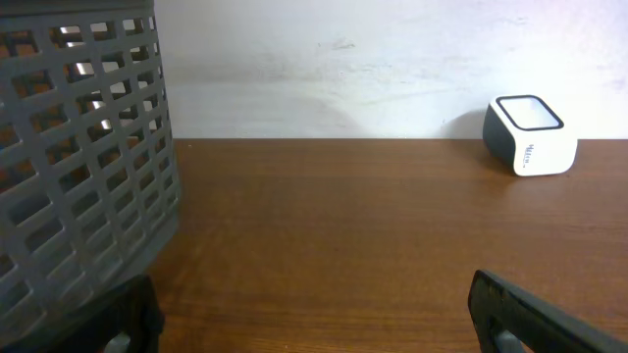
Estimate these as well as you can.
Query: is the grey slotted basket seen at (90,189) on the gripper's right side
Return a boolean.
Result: False
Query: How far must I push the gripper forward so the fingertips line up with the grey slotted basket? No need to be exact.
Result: About 153 mm
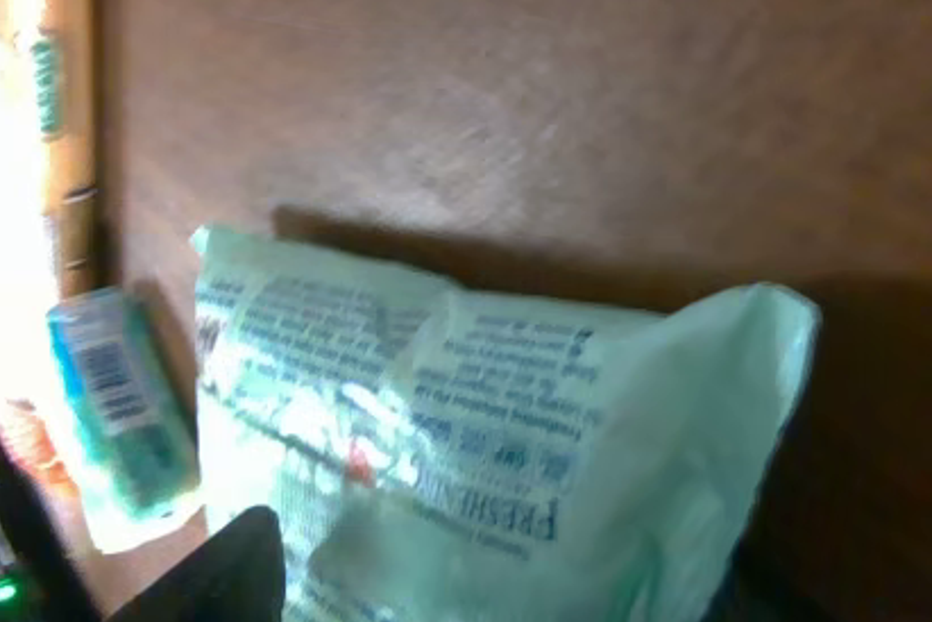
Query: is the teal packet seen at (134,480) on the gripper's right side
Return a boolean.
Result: False
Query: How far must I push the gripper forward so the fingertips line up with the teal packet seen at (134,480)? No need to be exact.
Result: About 99 mm
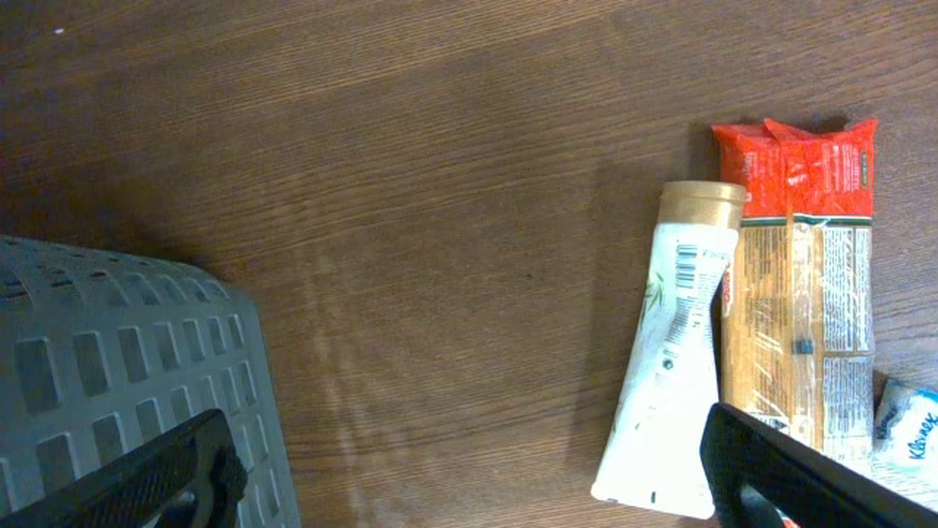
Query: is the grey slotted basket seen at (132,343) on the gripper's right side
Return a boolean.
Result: False
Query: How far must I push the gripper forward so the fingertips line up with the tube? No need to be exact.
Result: About 146 mm
